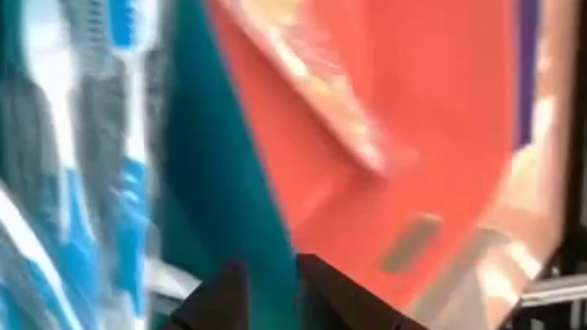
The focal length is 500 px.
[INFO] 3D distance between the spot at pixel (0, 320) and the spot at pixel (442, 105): 23.8cm
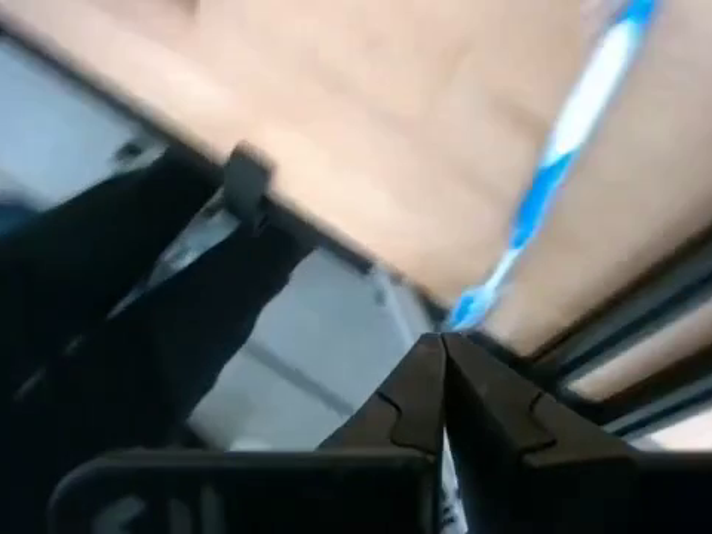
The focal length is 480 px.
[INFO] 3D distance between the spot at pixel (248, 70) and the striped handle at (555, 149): 16.8cm
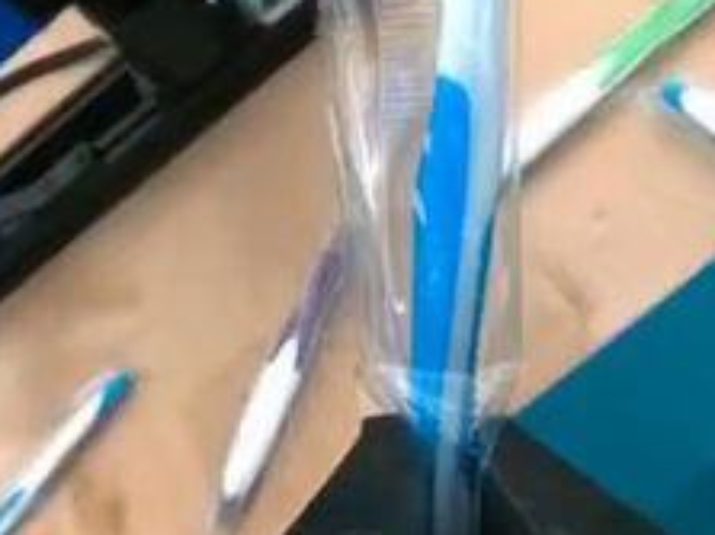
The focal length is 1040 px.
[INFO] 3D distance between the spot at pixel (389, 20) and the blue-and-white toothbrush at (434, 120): 1.3cm
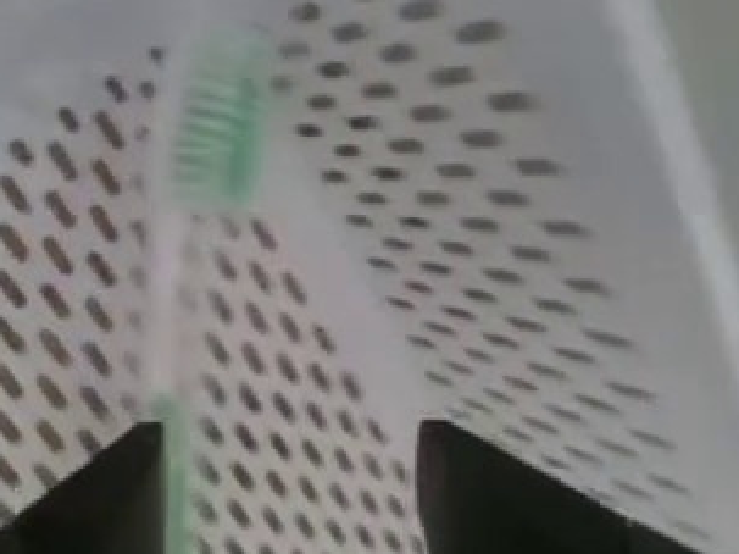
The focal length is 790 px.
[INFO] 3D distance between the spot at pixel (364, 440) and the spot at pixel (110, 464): 10.6cm
